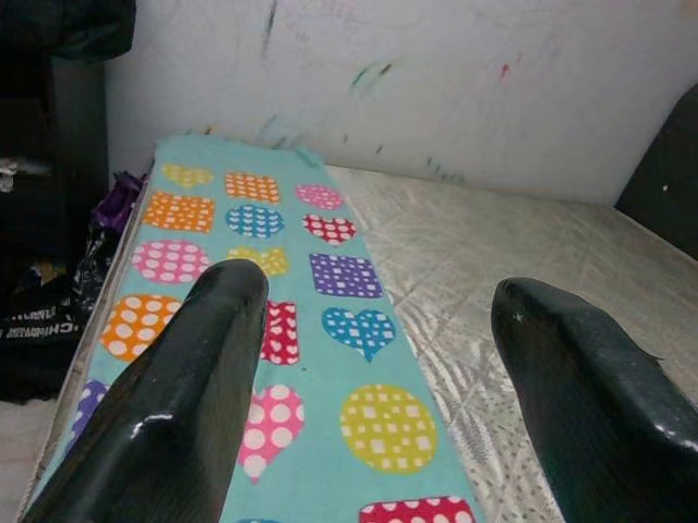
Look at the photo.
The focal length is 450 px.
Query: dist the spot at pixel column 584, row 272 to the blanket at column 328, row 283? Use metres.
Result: It comes to 0.727 m.
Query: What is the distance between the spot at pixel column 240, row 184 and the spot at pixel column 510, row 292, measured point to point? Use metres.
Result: Somewhere around 1.008 m.
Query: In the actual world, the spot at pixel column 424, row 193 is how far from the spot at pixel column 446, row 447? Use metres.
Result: ~0.901 m
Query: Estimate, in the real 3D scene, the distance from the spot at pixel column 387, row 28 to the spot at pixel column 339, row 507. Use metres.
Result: My estimate is 1.180 m.
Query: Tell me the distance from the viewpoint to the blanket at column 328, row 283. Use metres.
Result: Around 0.808 m.
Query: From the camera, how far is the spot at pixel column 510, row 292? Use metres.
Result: About 0.097 m.
